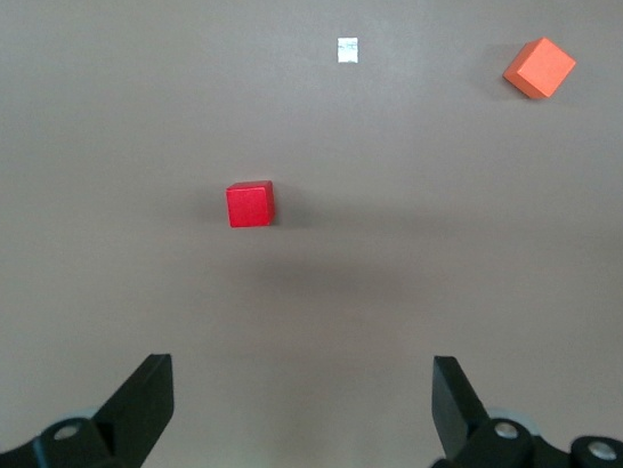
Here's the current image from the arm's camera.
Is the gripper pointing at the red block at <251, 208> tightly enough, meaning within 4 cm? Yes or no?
no

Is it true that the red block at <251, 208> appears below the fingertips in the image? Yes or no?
No.

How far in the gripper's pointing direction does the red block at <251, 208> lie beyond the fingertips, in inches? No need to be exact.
Something like 15 in.

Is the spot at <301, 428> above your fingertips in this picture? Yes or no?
No.

